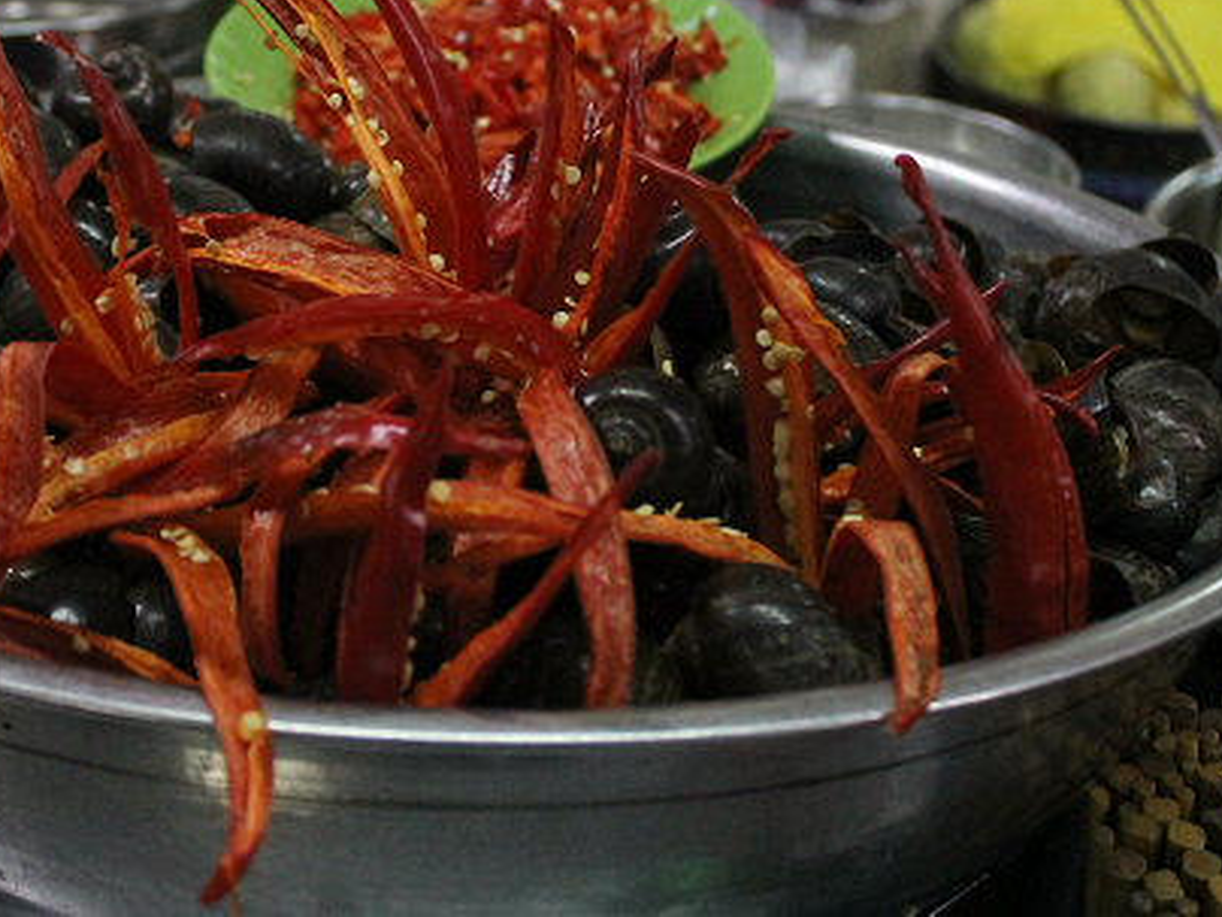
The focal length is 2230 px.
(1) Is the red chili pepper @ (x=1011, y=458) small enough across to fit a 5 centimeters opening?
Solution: Yes.
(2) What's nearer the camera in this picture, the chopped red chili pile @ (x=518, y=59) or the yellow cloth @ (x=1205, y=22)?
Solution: The chopped red chili pile.
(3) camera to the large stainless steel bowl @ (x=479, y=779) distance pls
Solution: 51.6 centimeters.
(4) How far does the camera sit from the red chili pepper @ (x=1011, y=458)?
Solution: 55.6 centimeters.
